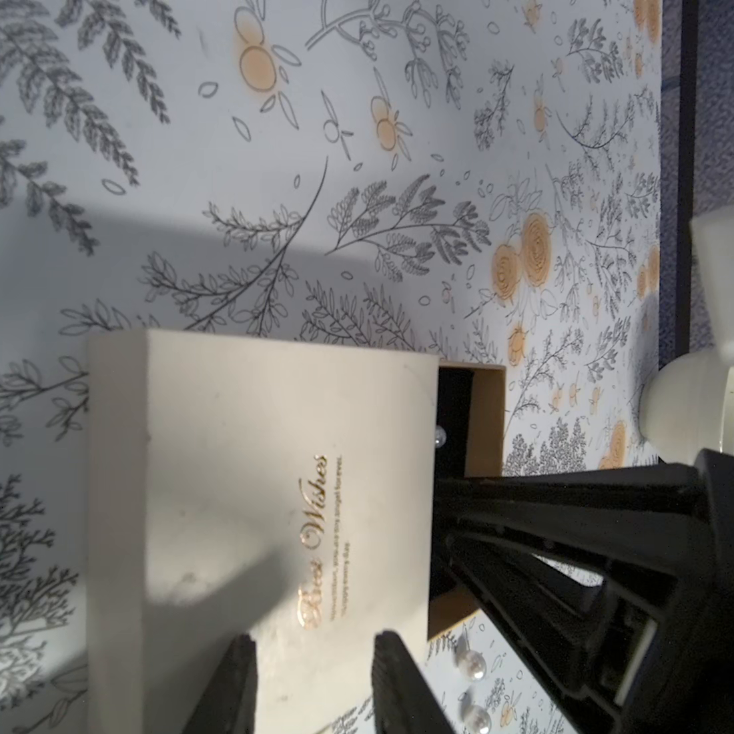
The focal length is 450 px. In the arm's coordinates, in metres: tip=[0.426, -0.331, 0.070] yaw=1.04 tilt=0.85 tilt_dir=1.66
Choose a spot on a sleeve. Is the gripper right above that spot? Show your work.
Sleeve: at (271, 451)
Going straight down, the gripper lands at: (279, 635)
Error right in the picture ≈ -0.004 m
Error up in the picture ≈ 0.040 m
Picture right, in the arm's axes = (cos(yaw), sin(yaw)) = (cos(1.04), sin(1.04)) = (0.506, 0.862)
Picture up, in the arm's axes = (-sin(yaw), cos(yaw)) = (-0.862, 0.506)
Move = error right × picture right + error up × picture up = -0.004 × (0.506, 0.862) + 0.040 × (-0.862, 0.506) = (-0.037, 0.017) m
Target = tip + move = (0.426, -0.331) + (-0.037, 0.017) = (0.389, -0.314) m
Distance to move = √((-0.037)² + 0.017²) = 0.041 m
Lined up (within 0.02 m)? 0.041 ≥ 0.02, so no
